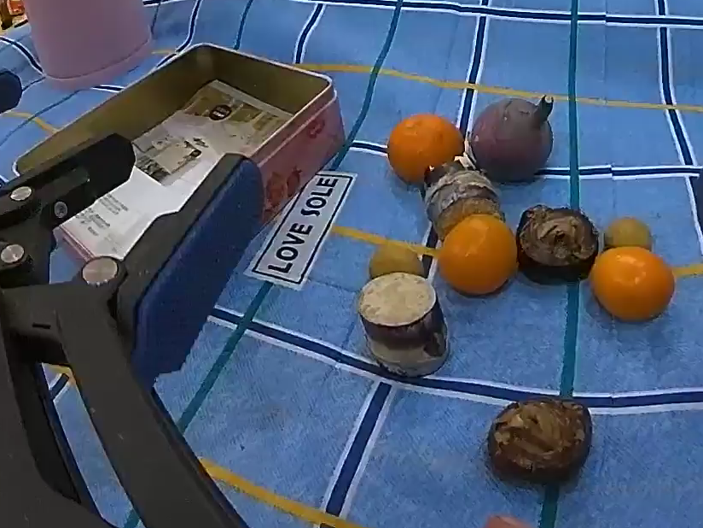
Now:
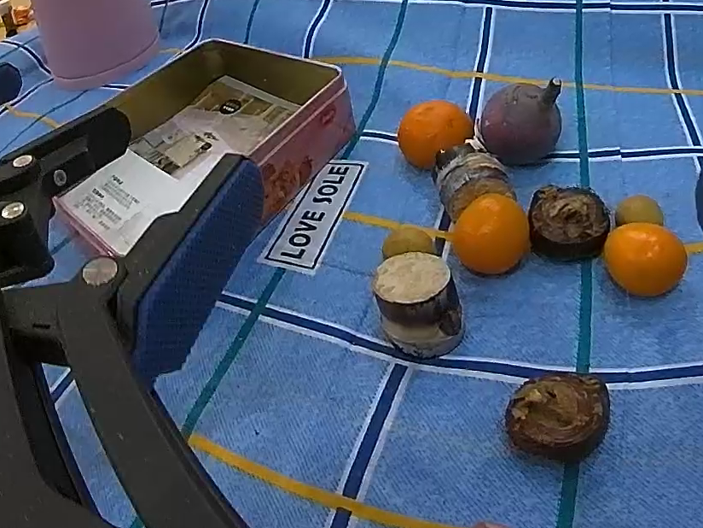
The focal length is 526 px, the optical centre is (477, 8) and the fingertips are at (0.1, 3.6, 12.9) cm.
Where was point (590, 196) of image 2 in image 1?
[580, 218]
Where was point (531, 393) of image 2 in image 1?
[514, 418]
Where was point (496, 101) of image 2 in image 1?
[487, 116]
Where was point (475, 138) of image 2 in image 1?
[465, 155]
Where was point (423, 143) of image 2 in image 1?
[412, 159]
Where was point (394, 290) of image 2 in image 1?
[379, 311]
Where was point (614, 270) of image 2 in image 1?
[601, 293]
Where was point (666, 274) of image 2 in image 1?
[653, 299]
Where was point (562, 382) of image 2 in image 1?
[545, 407]
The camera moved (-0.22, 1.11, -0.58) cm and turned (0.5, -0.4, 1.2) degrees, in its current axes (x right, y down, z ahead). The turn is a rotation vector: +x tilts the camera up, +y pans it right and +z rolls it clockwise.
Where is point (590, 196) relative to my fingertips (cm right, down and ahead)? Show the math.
Same point in image 1: (580, 218)
Lens distortion: too large to triangulate
Depth: about 25.8 cm
Right of the camera: about 5.9 cm
Down from the camera: about 9.9 cm
From the fingertips = (right, down, depth) - fingertips = (5.9, 9.9, 25.8) - (0.1, 3.6, 12.9) = (5.8, 6.3, 12.9) cm
Would the fingertips close on that exact spot? no
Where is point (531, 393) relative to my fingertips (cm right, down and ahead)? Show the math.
Same point in image 1: (514, 418)
Lens distortion: too large to triangulate
Depth: about 15.6 cm
Right of the camera: about 2.0 cm
Down from the camera: about 14.3 cm
From the fingertips = (right, down, depth) - fingertips = (2.0, 14.3, 15.6) - (0.1, 3.6, 12.9) = (1.9, 10.7, 2.7) cm
Would the fingertips close on that exact spot? no
